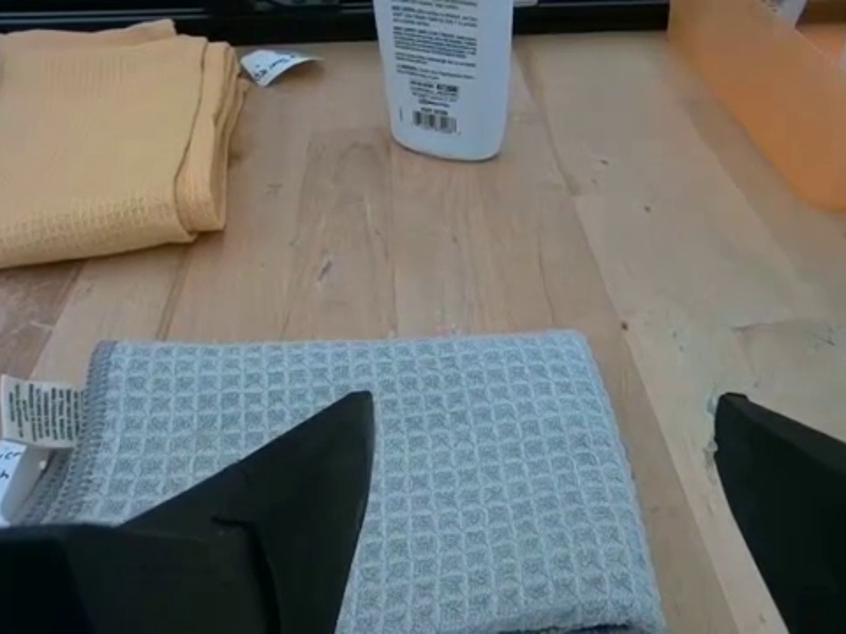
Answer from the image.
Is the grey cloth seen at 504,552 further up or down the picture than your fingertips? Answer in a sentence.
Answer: The grey cloth seen at 504,552 is further down in the picture.
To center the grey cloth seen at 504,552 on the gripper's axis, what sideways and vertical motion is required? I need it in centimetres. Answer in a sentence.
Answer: Move the gripper 0.8 centimetres left and 5.7 centimetres down.
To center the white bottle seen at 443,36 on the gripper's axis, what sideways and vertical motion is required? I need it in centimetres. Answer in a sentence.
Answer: Move the gripper 3.6 centimetres left and 8.8 centimetres up.
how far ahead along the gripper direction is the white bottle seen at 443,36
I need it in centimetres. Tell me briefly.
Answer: 21.1 centimetres more.
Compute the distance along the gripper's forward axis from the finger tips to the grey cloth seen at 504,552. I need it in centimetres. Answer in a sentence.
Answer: I'd say 2.8 centimetres.
